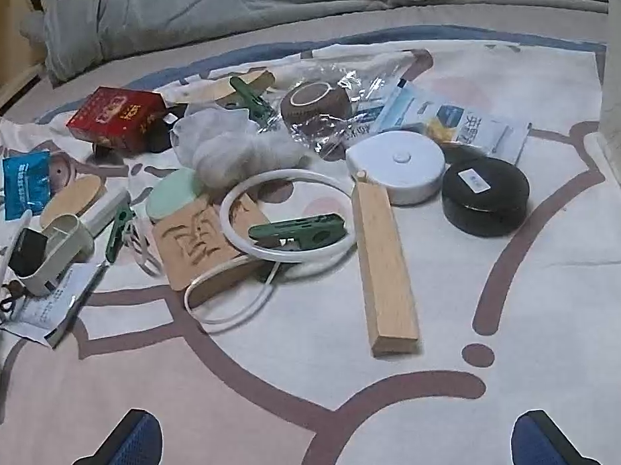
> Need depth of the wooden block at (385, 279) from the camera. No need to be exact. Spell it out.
Seven inches
